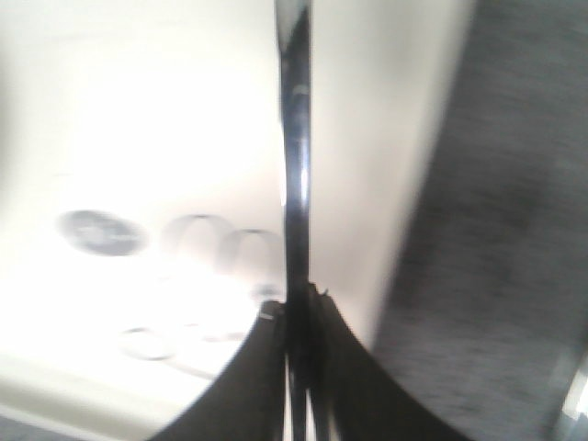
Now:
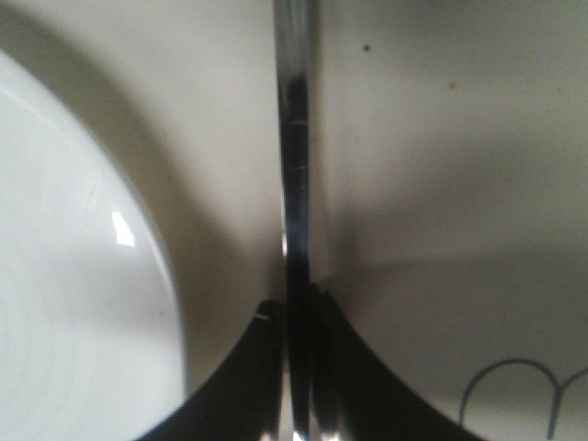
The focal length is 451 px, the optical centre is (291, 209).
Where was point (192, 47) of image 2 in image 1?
out of view
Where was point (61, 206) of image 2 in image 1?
out of view
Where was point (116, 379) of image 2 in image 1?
out of view
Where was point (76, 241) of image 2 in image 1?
out of view
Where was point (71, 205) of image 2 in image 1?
out of view
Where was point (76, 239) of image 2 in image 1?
out of view
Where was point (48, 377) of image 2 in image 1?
out of view
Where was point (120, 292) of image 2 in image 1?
out of view
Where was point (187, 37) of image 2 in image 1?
out of view
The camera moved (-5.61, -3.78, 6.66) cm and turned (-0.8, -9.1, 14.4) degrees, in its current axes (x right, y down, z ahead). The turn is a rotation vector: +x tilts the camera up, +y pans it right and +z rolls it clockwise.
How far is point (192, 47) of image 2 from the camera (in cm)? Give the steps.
Same point in image 1: out of view, so can't triangulate
Depth ~ 11.3 cm
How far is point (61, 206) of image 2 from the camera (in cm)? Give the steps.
Same point in image 1: out of view, so can't triangulate
Depth ~ 12.4 cm
